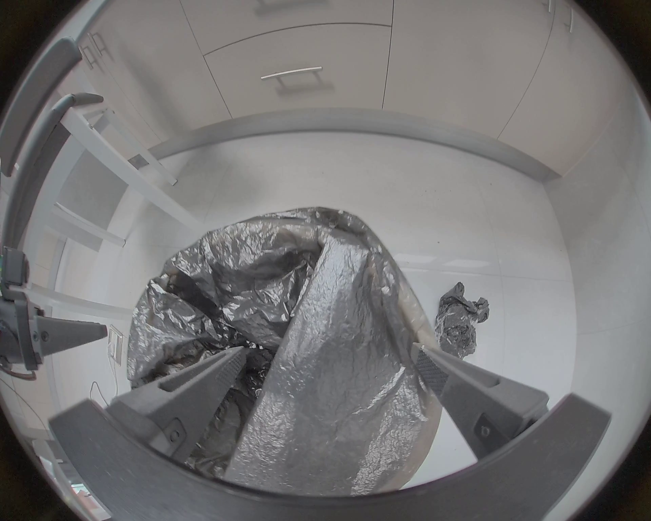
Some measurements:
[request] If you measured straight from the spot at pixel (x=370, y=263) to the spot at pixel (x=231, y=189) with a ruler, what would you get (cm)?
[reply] 51.9 cm
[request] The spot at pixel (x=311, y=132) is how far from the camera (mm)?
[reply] 519 mm
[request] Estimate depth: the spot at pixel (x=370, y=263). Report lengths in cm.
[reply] 9.7 cm
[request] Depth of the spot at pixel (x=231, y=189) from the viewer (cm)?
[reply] 46.0 cm
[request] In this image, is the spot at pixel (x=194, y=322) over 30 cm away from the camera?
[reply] no
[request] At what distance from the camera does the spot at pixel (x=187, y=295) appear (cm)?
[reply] 11.7 cm
